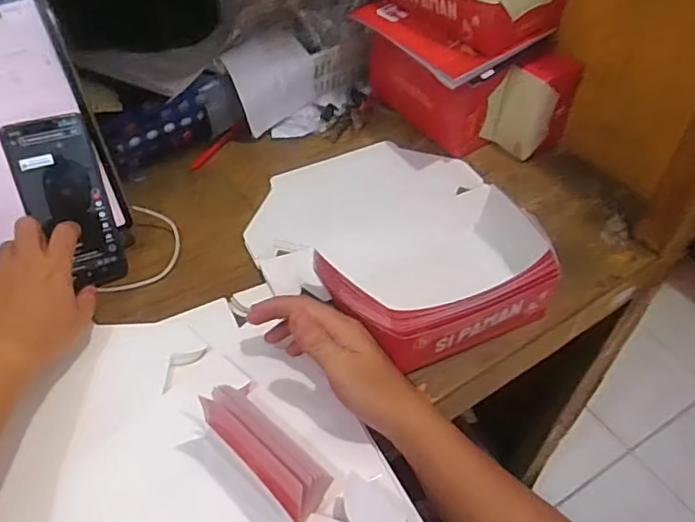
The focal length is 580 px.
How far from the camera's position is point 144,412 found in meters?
0.486

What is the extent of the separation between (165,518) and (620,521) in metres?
1.114

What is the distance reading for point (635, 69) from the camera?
23.89 inches

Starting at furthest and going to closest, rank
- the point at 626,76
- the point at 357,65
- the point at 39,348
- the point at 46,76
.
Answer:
the point at 357,65 → the point at 626,76 → the point at 46,76 → the point at 39,348

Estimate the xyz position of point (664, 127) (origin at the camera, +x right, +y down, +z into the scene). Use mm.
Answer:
(305, -129, 587)

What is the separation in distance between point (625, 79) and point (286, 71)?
390mm

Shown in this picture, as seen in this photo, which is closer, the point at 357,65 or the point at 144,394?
the point at 144,394

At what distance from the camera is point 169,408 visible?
1.608 feet

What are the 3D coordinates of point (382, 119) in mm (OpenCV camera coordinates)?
(44, -191, 794)

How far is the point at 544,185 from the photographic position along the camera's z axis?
68.8 centimetres

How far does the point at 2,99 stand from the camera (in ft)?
1.763

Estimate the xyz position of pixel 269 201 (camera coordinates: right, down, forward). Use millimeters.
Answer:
(-94, -70, 683)

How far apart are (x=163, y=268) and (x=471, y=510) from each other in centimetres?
38.5

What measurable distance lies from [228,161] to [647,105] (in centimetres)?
47.1

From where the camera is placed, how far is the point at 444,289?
0.589 meters

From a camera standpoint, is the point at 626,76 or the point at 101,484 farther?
the point at 626,76

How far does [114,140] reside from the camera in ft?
2.269

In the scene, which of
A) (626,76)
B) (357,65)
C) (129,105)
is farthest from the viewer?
(357,65)

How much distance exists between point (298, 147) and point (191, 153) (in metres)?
0.140

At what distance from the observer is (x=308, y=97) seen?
779 millimetres

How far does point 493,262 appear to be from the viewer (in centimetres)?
59.6

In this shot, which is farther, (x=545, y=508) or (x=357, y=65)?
(x=357, y=65)

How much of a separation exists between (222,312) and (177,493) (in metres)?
0.184
